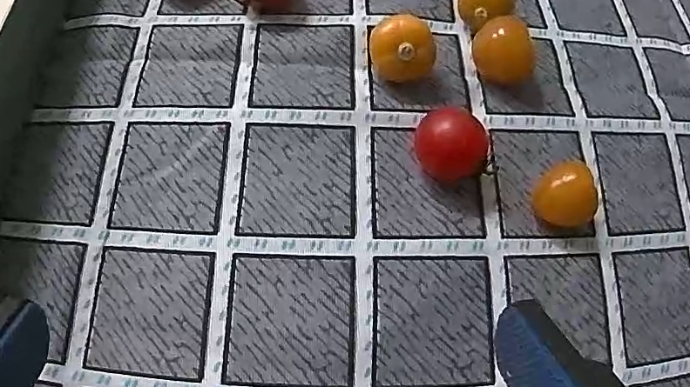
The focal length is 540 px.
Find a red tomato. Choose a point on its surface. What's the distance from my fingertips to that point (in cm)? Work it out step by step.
Where the fingertips would meet: at (268, 287), depth ≈ 13.1 cm
Red tomato: at (449, 139), depth ≈ 14.7 cm
Ahead = object depth - fingertip depth = 14.7 - 13.1 = 1.6 cm
Right of the fingertips ≈ 5.1 cm
Down from the fingertips ≈ -3.7 cm
Straight-line distance = √(ahead² + right² + down²) = √(1.6² + 5.1² + (-3.7)²) = 6.5 cm
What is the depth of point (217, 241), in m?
0.15
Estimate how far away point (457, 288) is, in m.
0.14
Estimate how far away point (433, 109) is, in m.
0.15
